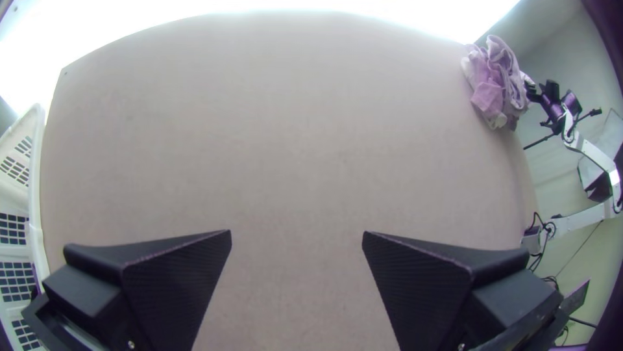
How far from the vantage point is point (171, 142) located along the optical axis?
222 millimetres

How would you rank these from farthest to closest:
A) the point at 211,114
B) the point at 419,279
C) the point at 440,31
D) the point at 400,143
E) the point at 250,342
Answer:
the point at 440,31 → the point at 400,143 → the point at 211,114 → the point at 250,342 → the point at 419,279

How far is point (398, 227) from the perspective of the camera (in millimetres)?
261

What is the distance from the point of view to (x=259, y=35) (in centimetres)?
29.2

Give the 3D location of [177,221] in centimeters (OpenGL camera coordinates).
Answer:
(-12.1, -4.2, -20.4)

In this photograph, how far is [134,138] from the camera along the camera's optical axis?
0.693 ft

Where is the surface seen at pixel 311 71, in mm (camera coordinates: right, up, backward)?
(22, 155, -293)

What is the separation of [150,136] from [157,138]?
0.011 metres

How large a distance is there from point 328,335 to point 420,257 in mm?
207

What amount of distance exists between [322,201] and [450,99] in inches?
15.17

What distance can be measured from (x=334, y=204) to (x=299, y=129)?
0.098 m

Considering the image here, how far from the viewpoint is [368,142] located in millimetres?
283

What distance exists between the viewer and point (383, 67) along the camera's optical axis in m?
0.338

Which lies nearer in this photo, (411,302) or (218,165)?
(411,302)

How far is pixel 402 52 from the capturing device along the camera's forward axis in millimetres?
371

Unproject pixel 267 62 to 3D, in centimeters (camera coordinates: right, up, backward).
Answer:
(-4.0, 16.3, -28.0)

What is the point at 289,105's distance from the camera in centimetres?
26.9

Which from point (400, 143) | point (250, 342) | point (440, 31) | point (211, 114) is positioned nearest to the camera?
point (250, 342)

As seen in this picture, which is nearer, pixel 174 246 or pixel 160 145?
pixel 174 246

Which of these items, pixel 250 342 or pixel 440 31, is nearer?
pixel 250 342

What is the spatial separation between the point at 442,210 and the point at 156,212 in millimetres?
380

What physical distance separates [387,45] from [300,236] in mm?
399

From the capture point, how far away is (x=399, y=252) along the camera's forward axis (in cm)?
7.5
